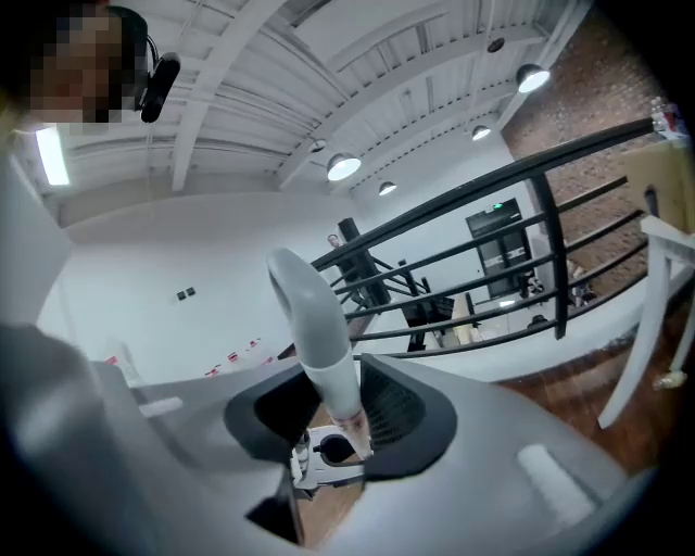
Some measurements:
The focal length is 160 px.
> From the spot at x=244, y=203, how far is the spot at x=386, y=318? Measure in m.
about 2.719 m
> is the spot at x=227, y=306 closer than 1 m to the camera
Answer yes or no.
no
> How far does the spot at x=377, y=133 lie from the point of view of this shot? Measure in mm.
about 2922 mm
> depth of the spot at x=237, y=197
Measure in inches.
about 88.1 in
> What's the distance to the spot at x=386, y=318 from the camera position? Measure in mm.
about 1836 mm
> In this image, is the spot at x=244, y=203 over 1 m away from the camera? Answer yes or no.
yes
